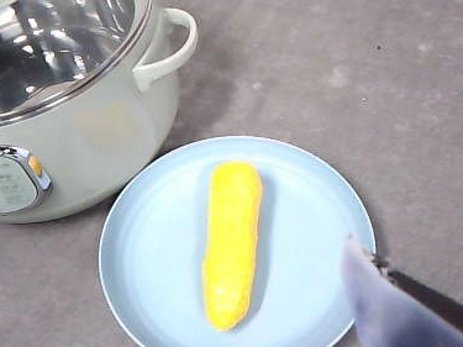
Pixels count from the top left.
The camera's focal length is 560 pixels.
Query: I want to know the distance between the gripper fingertips and the corn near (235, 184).
Result: Roughly 28.7 centimetres.
Query: I want to know the distance between the gripper fingertips and the lid.
Result: Roughly 43.6 centimetres.
Query: I want to know the distance between the gripper fingertips and the light-blue plate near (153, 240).
Result: Roughly 30.9 centimetres.
